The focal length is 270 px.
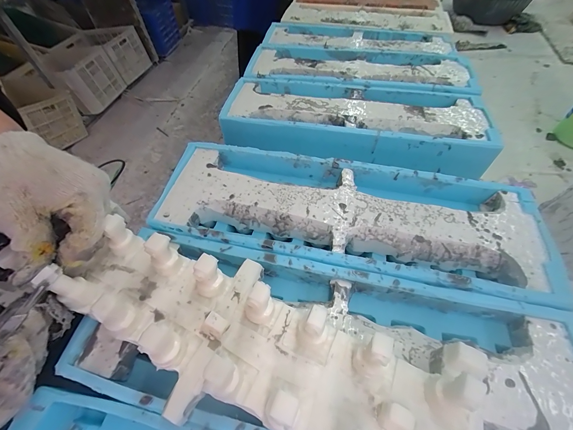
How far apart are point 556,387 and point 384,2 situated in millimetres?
1064

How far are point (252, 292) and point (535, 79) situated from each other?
993mm

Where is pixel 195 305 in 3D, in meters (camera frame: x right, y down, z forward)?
(-0.083, 0.082, 0.244)

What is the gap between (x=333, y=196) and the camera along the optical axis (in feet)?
1.145

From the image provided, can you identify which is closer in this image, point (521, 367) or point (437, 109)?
point (521, 367)

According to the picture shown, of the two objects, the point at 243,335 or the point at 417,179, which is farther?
the point at 417,179

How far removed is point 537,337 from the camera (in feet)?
0.839

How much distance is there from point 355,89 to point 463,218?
1.113ft

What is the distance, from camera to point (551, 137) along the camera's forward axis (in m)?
0.592

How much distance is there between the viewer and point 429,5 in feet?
2.731

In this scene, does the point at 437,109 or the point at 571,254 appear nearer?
the point at 571,254

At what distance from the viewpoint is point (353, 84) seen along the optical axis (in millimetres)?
542

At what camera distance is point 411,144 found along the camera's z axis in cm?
43.8

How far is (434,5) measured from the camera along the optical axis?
2.705 ft

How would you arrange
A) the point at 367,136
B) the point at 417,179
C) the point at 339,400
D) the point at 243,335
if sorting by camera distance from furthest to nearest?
1. the point at 367,136
2. the point at 417,179
3. the point at 243,335
4. the point at 339,400

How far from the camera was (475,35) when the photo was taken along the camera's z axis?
908 mm

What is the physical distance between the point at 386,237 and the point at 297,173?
16.3 centimetres

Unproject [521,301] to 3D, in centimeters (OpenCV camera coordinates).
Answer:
(23.7, 8.7, 26.9)

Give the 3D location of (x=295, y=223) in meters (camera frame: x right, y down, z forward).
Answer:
(0.011, 0.011, 0.335)

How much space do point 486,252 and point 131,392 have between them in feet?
1.252

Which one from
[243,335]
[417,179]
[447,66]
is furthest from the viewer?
[447,66]

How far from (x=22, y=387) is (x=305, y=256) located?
247mm

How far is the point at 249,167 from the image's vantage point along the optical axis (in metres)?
0.421
